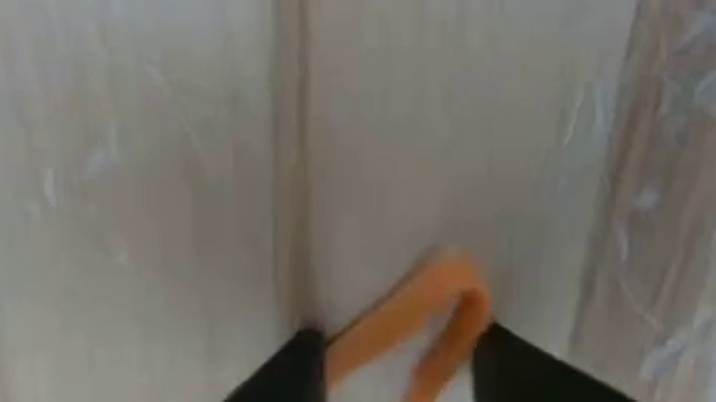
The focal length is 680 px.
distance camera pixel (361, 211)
8.6 cm
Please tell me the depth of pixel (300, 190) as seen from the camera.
8.5 cm
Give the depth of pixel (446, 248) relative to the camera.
8.8 cm
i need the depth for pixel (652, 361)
9.6 cm
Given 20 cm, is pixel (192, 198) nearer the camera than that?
yes
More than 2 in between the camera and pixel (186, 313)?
yes
